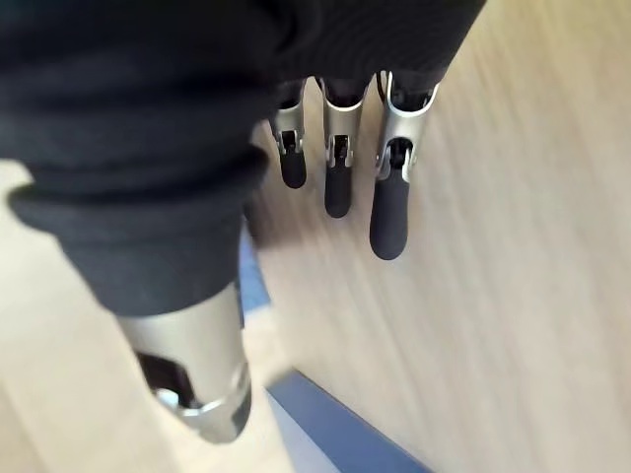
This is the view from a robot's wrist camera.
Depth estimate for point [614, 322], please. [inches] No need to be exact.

3 inches

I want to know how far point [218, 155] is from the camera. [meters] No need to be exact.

0.05 meters

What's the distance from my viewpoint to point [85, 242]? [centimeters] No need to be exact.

5 centimeters

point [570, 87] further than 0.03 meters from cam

Yep

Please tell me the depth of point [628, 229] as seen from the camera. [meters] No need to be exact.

0.07 meters

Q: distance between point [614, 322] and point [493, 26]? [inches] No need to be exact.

3 inches

